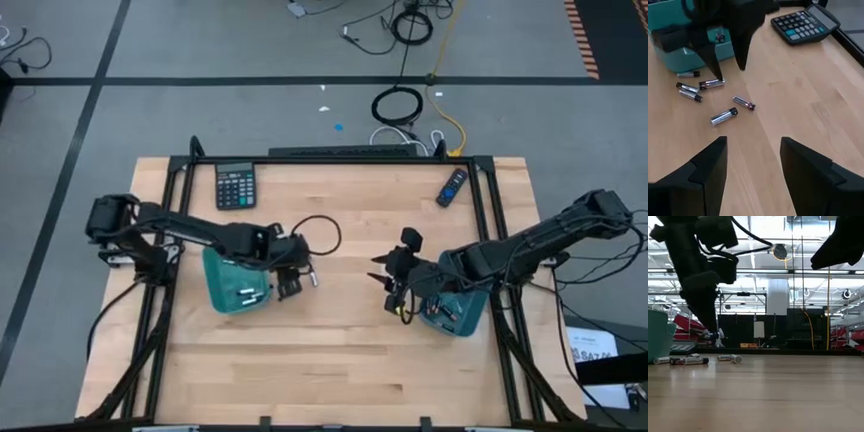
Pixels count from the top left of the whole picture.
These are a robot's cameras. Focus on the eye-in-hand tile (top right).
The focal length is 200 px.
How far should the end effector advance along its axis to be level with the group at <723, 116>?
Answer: 8.0 inches
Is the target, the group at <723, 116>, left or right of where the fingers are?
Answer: left
